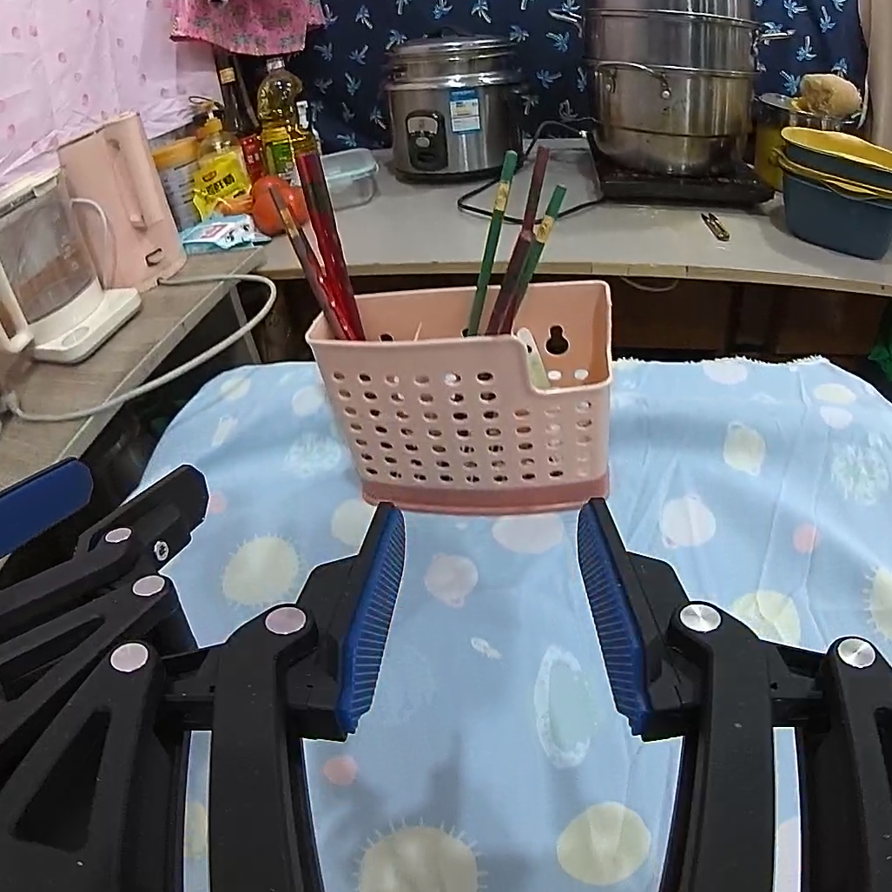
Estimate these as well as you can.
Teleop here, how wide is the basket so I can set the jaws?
0.183 m or so.
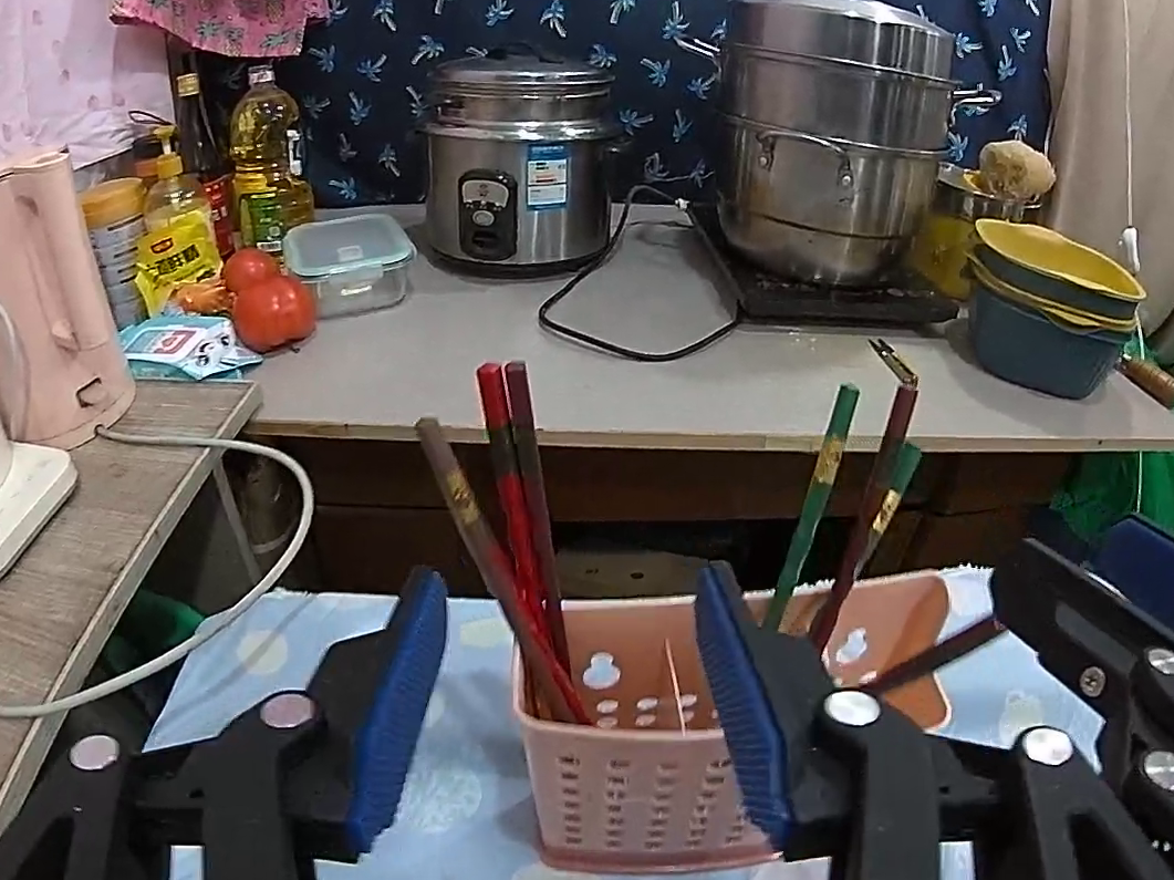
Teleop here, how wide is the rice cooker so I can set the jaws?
0.222 m or so.
